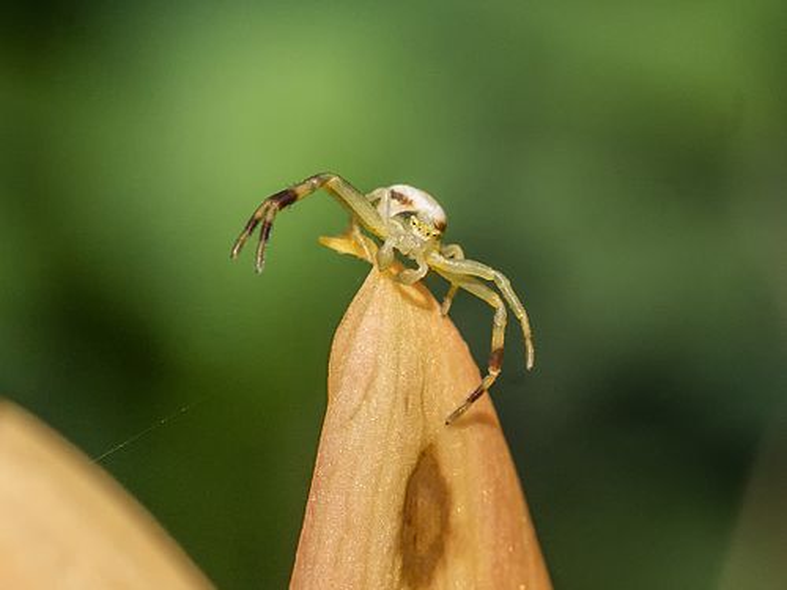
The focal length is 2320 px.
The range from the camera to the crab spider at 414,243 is 9.8 centimeters.
